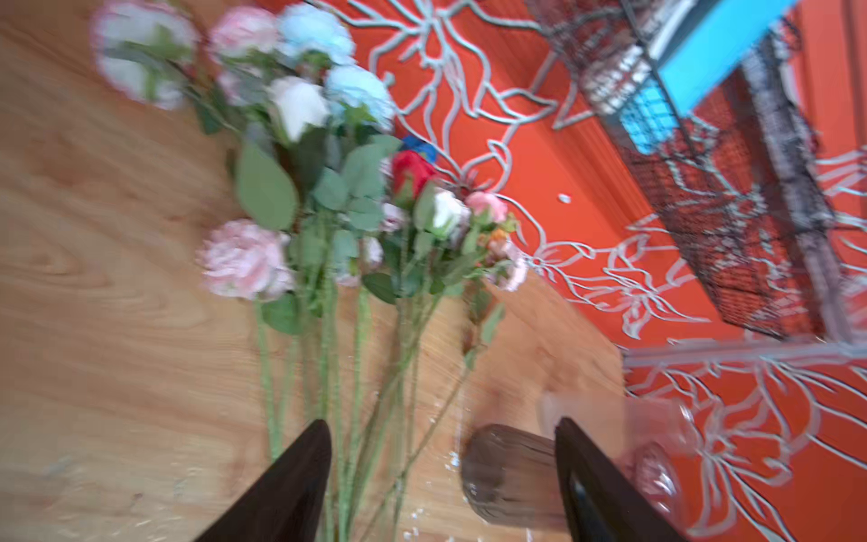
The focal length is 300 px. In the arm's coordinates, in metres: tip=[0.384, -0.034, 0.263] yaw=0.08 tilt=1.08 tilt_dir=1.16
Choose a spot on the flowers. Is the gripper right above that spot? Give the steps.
Flowers: pixel (328, 197)
Spot straight below the gripper: (248, 418)
Gap right in the image: about 0.009 m
Gap up in the image: about 0.175 m
Image right, in the arm's axes = (cos(yaw), sin(yaw)) = (cos(0.08), sin(0.08)) = (0.997, 0.080)
Image up, in the arm's axes = (-sin(yaw), cos(yaw)) = (-0.080, 0.997)
Move = gap right * image right + gap up * image up = 0.009 * (0.997, 0.080) + 0.175 * (-0.080, 0.997) = (-0.005, 0.175) m
New position = tip + move = (0.384, -0.034) + (-0.005, 0.175) = (0.379, 0.141) m
Distance to move = sqrt((-0.005)^2 + 0.175^2) = 0.175 m
Lined up (within 0.02 m)? 0.175 >= 0.02, so no
